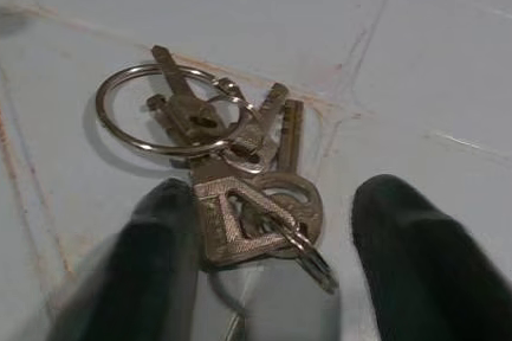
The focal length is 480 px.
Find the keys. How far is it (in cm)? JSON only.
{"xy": [220, 169], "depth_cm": 12.4}
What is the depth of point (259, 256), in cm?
11.8
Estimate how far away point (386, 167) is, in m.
0.139
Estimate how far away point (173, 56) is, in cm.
14.9
